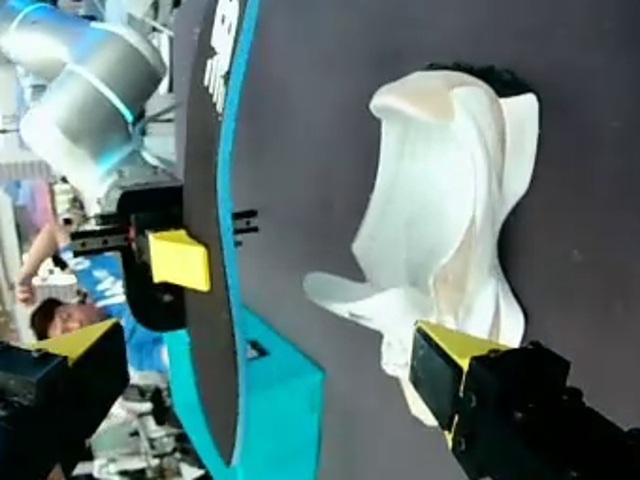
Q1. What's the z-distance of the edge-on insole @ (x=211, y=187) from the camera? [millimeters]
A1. 159 millimeters.

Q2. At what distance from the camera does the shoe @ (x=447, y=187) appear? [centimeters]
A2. 24.8 centimeters.

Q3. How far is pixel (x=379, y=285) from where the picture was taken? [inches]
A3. 11.2 inches.

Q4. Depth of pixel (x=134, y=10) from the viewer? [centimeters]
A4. 150.0 centimeters.

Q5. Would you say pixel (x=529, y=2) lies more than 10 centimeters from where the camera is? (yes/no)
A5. Yes.

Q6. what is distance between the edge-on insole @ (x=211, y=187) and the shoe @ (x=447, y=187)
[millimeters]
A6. 156 millimeters.

